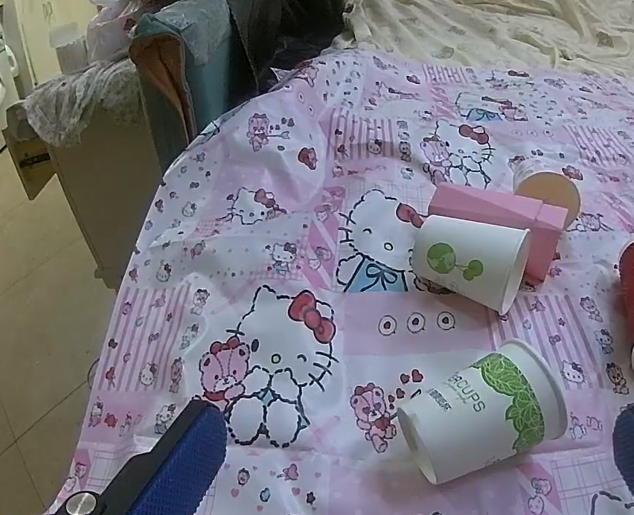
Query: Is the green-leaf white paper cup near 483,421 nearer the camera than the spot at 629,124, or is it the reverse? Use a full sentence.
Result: Of the two, the green-leaf white paper cup near 483,421 and the spot at 629,124, the one nearest the camera is the green-leaf white paper cup near 483,421.
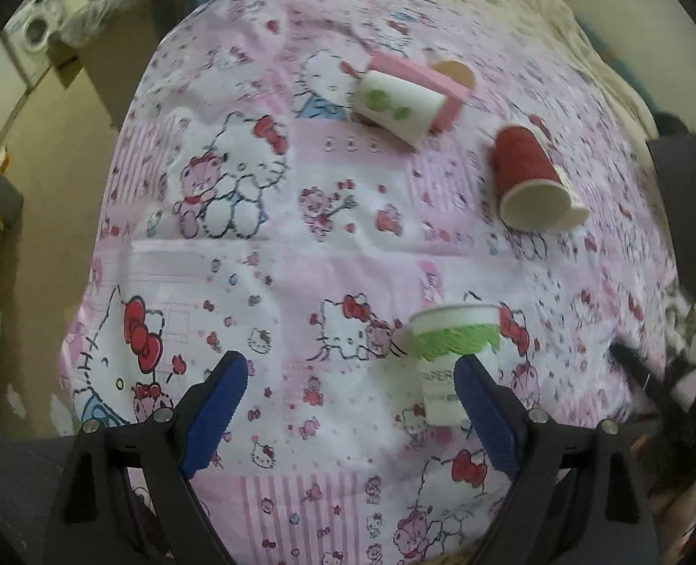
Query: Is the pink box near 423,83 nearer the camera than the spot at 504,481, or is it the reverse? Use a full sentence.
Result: Of the two, the pink box near 423,83 and the spot at 504,481, the one nearest the camera is the spot at 504,481.
